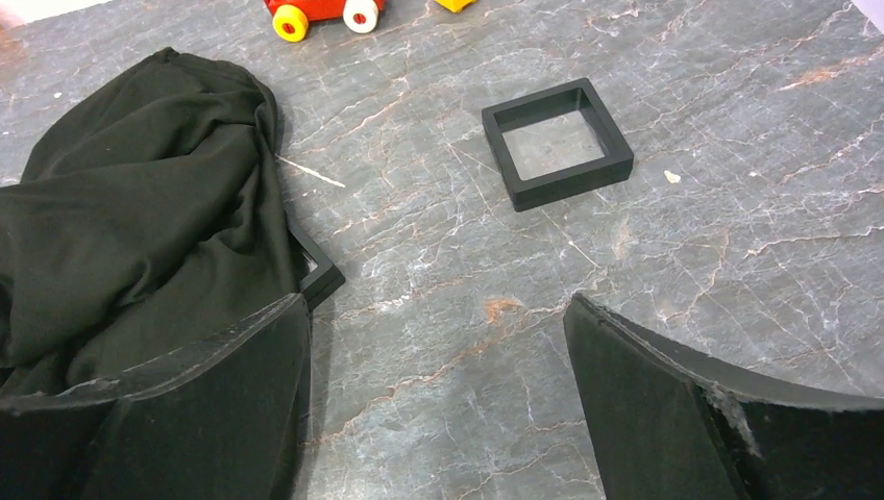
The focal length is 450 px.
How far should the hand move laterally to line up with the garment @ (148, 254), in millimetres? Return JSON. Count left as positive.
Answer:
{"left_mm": 150}
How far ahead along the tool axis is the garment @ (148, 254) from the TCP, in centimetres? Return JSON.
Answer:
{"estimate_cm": 6.4}
